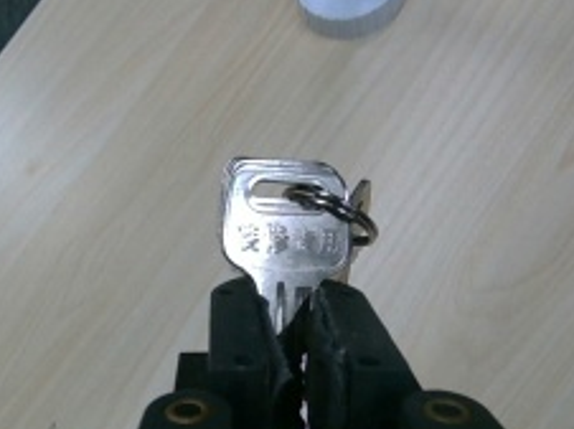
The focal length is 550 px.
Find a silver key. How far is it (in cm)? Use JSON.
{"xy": [285, 239], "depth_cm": 11.8}
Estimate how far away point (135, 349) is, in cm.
29.5
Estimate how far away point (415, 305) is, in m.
0.262
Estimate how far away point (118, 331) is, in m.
0.300
